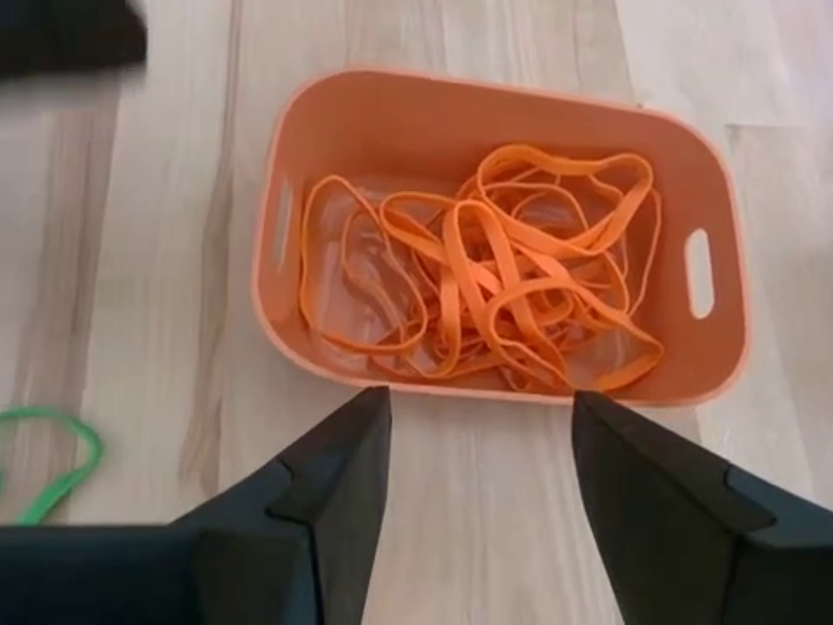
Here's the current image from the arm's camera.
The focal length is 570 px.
Counting only the direction the gripper points, the orange basket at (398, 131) is ahead of the jaw tips by 12.0 centimeters.
The left-right offset of the orange basket with respect to the end effector is 2.3 centimeters left.
In end-effector coordinates, the vertical delta from the gripper's pointing axis to the orange basket is 4.7 centimeters up.
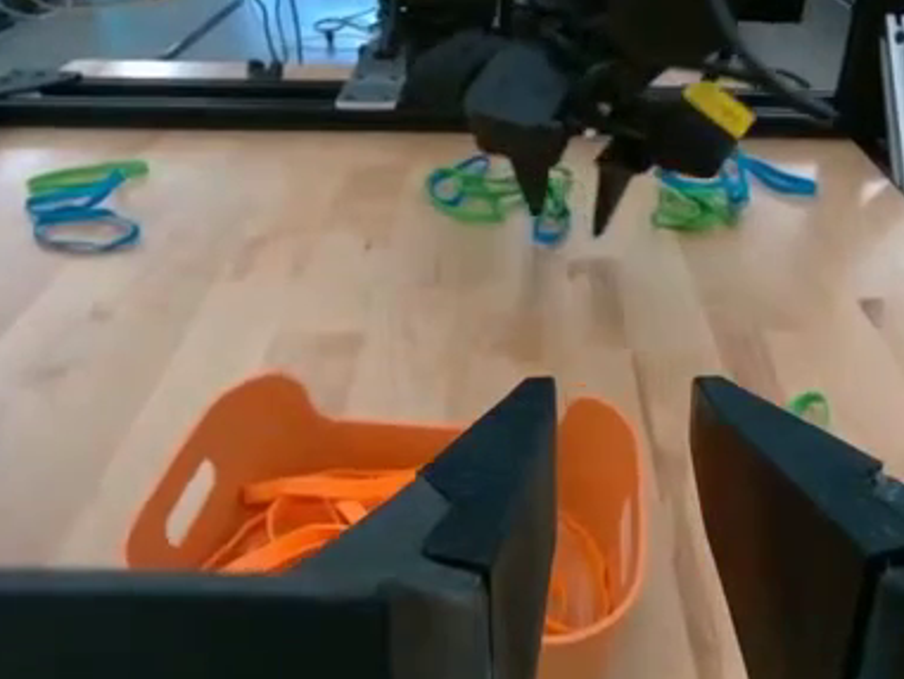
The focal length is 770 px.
Counting only the direction the gripper points, the orange basket at (266, 438) is ahead of the jaw tips by 15.8 centimeters.
The left-right offset of the orange basket at (266, 438) with respect to the end effector is 12.0 centimeters left.
In end-effector coordinates, the vertical delta from the gripper's pointing axis to the orange basket at (266, 438) is 9.7 centimeters down.
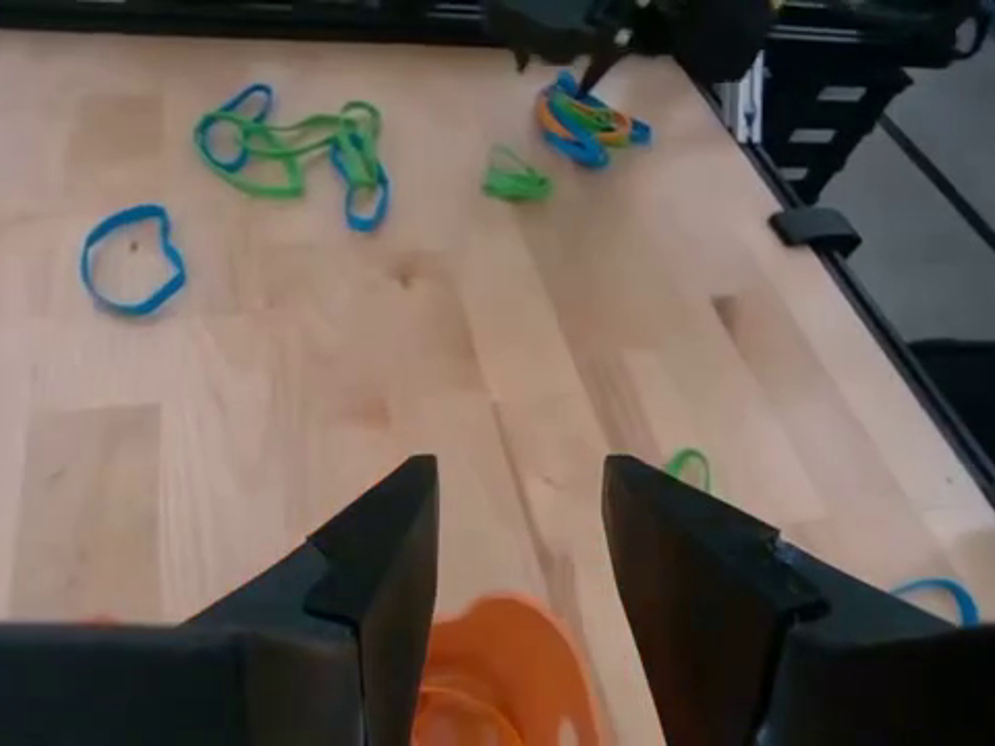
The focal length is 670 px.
Counting only the direction the gripper points, the small orange plastic basket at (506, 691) is ahead of the jaw tips by 7.3 centimeters.
In end-effector coordinates, the vertical delta from the gripper's pointing axis to the small orange plastic basket is 11.3 centimeters down.
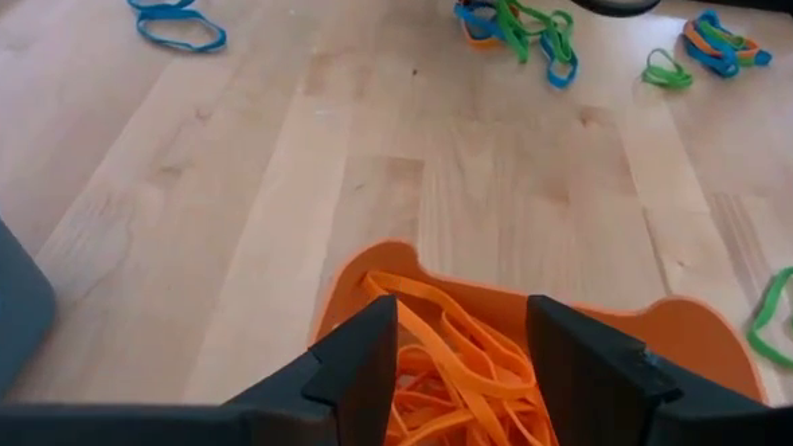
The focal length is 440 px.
Counting only the direction the gripper points, the dark teal basket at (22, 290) is ahead of the jaw tips by 5.8 centimeters.
